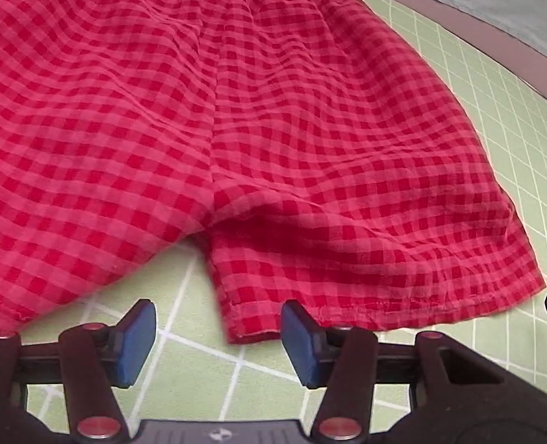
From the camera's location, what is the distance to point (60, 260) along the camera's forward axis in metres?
0.16

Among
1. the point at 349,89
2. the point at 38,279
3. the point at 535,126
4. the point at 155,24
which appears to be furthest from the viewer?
the point at 535,126

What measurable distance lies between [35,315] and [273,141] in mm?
163

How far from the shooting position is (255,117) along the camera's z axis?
254mm

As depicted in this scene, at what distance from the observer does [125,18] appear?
25.2cm

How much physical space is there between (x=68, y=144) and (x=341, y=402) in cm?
18.3

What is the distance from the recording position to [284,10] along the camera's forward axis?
1.065 ft

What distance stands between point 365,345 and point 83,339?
0.07m

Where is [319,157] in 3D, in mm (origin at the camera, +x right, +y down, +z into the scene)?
(30, -42, 263)

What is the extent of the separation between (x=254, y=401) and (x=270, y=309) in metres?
0.04

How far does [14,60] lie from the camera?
209mm

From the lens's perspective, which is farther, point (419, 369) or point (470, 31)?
point (470, 31)

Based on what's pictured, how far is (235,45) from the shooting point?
28.6cm

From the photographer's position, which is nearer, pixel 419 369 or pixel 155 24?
pixel 419 369

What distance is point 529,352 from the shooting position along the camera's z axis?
0.850ft

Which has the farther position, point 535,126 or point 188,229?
point 535,126

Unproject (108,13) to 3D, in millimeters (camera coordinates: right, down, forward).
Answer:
(-117, -154, 256)

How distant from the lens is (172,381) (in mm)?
172

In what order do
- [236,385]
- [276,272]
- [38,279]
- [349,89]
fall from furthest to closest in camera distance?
[349,89]
[276,272]
[236,385]
[38,279]

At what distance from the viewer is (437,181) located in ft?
0.85

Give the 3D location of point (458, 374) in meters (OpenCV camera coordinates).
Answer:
(0.044, 0.035, 0.084)

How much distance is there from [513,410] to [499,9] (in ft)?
1.95

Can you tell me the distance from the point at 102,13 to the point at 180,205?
0.18 metres
